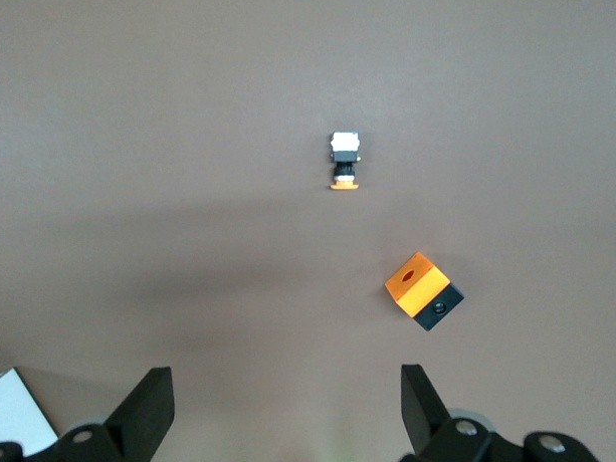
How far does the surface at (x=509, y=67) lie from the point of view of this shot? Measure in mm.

526 millimeters.

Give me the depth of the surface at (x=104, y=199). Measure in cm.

About 55.3 centimeters from the camera.

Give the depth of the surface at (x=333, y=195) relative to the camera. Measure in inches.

The camera is 22.0 inches from the surface at (x=333, y=195).

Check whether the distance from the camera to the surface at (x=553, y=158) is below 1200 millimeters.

yes

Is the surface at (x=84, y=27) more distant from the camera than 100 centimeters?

no

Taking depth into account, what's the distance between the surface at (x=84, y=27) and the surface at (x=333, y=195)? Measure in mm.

Best guess: 393 millimeters.

